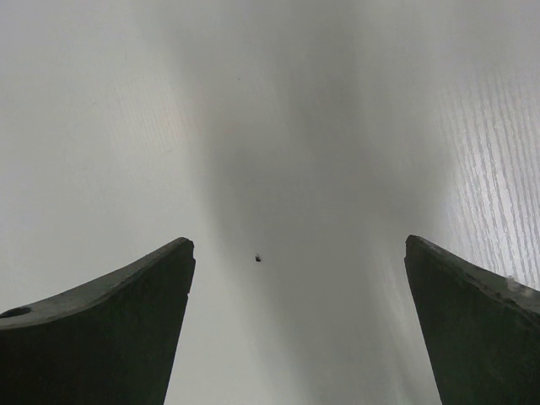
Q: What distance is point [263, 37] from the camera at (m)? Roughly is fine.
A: 0.23 m
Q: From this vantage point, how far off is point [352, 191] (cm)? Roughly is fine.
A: 22 cm
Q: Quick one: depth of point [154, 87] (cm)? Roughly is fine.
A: 26 cm
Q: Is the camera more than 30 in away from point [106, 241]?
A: No
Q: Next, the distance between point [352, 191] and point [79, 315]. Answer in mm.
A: 175 mm
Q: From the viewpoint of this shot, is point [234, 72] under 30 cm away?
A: Yes
